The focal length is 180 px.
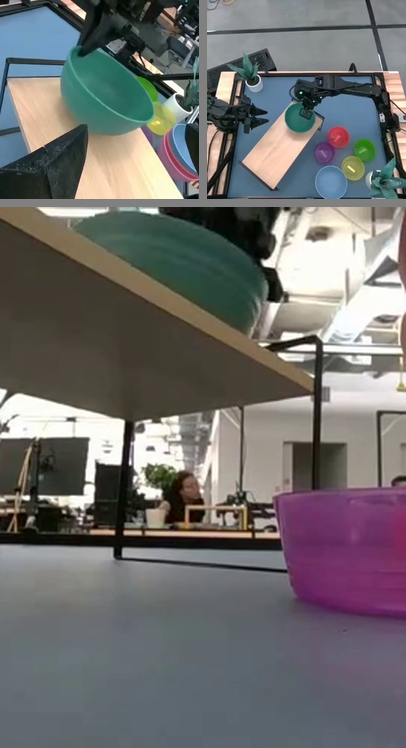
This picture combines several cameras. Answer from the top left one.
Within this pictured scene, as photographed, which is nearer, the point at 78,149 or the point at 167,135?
the point at 78,149

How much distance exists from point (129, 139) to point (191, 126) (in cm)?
22.0

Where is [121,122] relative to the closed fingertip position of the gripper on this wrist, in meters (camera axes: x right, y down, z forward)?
(0.004, 0.008, 0.110)

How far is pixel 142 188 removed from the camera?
0.856 ft

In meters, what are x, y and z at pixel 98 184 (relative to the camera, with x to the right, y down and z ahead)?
(-0.001, 0.111, 0.234)

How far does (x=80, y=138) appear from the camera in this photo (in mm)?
90

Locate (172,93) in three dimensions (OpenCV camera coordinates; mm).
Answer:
(334, -29, 790)

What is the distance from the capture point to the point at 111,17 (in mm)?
237

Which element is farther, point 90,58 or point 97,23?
point 90,58

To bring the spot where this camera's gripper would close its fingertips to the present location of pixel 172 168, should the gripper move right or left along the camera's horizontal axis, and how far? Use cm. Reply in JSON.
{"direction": "right", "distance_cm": 13.2}

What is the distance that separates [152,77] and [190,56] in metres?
1.95

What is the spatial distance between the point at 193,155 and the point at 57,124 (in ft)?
0.67

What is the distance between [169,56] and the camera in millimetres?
2566

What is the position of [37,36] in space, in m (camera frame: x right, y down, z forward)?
(-0.192, -0.198, 0.592)

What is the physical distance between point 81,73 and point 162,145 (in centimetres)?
24.8

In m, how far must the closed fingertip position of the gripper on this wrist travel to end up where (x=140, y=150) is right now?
0.21

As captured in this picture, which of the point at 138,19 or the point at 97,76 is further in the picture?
the point at 97,76

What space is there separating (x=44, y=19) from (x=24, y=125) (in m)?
0.55

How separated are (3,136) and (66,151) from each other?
0.34 meters

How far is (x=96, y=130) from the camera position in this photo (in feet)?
0.78

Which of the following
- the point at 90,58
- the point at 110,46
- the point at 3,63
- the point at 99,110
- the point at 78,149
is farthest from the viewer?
the point at 110,46

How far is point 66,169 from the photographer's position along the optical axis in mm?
75

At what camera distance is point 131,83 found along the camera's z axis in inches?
11.77

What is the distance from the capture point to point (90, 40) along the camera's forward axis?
0.26 meters

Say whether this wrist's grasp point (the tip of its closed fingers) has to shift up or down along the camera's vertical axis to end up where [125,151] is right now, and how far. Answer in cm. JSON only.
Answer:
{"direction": "down", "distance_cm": 6.4}

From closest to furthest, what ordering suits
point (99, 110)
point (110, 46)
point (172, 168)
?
1. point (99, 110)
2. point (172, 168)
3. point (110, 46)

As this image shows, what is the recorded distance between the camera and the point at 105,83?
313mm
